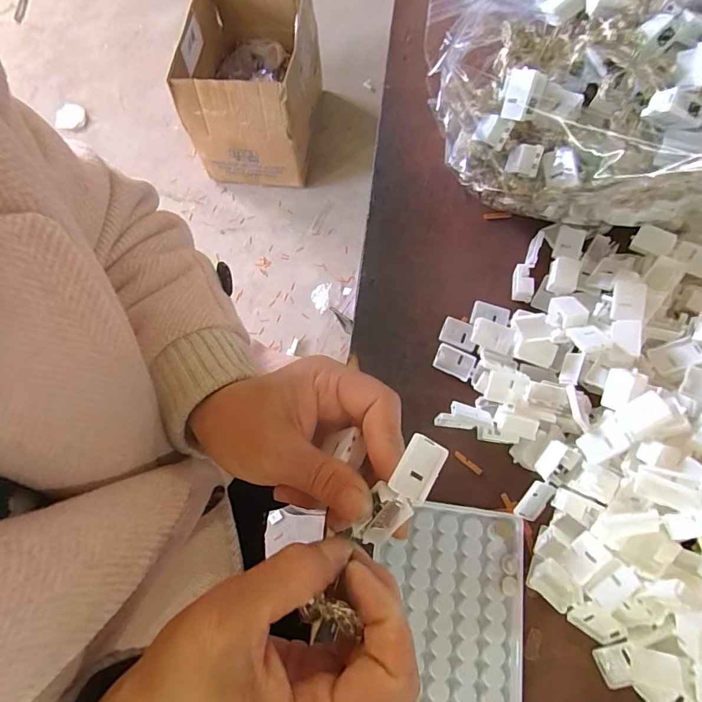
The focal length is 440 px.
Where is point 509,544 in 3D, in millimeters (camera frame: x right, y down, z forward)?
(102, 124, 283)

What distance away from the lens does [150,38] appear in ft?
4.743

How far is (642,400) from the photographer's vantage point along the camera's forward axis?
0.253 metres

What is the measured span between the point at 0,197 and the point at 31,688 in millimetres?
186

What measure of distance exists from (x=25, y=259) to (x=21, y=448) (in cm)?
7.8

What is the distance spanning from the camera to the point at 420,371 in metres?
0.325

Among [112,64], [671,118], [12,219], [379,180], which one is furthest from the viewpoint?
[112,64]

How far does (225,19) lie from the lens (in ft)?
3.861

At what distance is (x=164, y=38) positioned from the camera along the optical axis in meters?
1.434

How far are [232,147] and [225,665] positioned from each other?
3.799 feet

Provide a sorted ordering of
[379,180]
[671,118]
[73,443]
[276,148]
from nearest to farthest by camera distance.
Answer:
1. [73,443]
2. [671,118]
3. [379,180]
4. [276,148]

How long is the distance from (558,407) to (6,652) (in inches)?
11.92

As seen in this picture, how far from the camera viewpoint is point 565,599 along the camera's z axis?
0.262 metres

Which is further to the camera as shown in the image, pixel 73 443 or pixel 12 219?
pixel 73 443

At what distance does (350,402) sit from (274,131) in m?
1.011

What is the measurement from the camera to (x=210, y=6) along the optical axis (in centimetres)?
112.5

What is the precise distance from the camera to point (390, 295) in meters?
0.346

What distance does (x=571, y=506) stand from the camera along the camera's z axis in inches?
10.60

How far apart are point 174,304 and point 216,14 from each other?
1251 mm

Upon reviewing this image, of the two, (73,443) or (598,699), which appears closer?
(73,443)

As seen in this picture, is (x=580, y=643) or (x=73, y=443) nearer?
(x=73, y=443)

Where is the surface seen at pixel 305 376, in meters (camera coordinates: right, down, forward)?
(-0.023, 0.013, 0.227)

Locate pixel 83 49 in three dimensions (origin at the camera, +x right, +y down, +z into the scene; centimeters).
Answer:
(-87.8, -99.0, 144.3)
